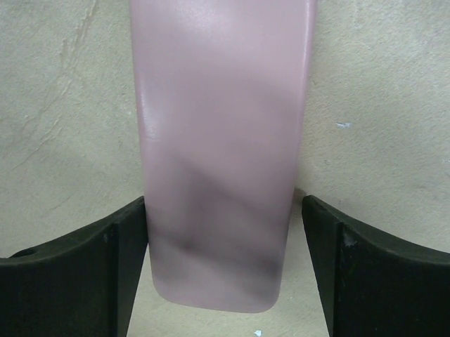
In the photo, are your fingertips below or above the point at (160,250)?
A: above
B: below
A
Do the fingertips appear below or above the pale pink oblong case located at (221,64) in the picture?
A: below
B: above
A
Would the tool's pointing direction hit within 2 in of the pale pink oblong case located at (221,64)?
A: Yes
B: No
B
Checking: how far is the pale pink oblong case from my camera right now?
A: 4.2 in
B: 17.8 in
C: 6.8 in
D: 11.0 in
A
